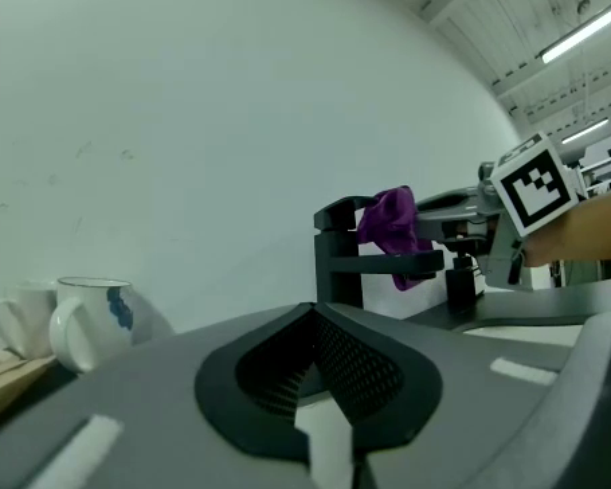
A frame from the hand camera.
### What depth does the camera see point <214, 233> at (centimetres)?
24.2

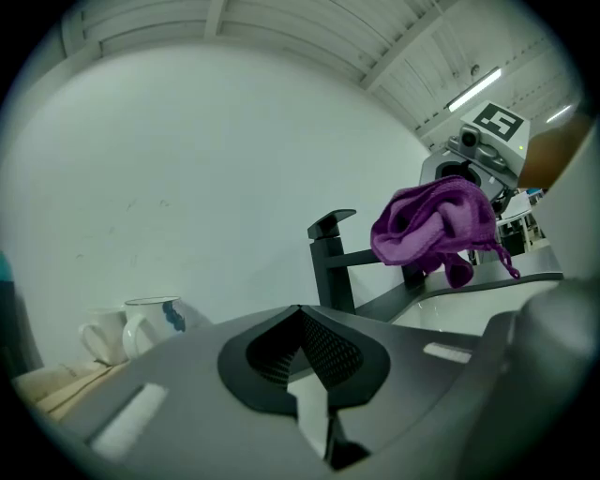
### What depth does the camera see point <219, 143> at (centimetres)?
25.6

